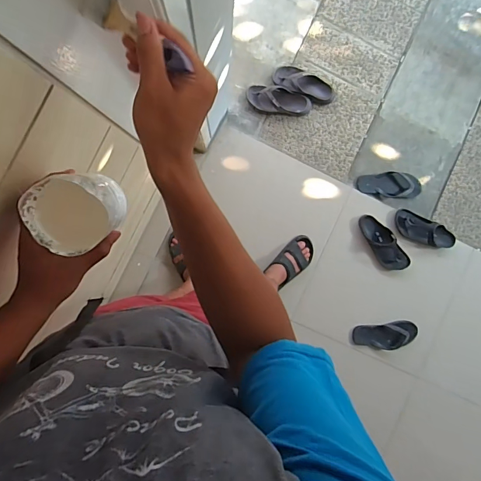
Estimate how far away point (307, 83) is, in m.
1.518
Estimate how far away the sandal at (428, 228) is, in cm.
157.7
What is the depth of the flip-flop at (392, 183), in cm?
158.0
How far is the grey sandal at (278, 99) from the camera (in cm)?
153.4
